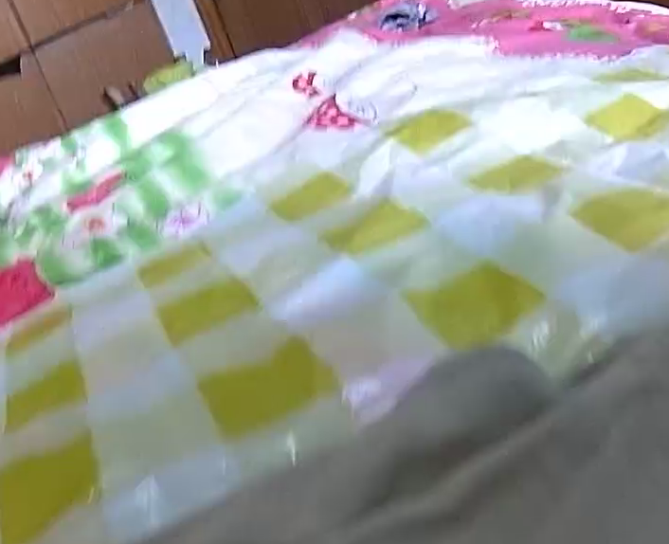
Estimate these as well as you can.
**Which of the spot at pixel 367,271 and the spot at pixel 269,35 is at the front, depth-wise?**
The spot at pixel 367,271.

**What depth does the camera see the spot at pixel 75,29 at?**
Approx. 203.1 cm.

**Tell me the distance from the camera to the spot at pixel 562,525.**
Approx. 20.0 cm.

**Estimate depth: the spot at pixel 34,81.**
Approx. 202.2 cm.

